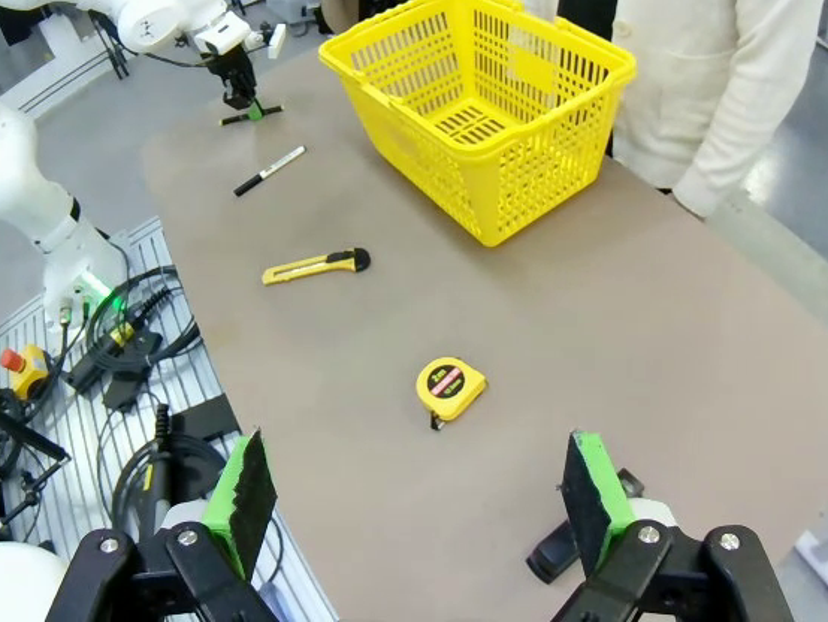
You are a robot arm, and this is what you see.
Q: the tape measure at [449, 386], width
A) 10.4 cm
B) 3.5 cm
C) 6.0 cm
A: C)
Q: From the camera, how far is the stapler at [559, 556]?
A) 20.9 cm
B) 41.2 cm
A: B)
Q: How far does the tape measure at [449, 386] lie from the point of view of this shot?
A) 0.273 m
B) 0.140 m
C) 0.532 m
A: C)
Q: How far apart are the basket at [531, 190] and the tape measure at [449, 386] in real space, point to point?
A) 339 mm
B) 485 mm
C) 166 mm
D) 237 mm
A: D)
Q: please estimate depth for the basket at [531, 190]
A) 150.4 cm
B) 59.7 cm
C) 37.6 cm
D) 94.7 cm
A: B)
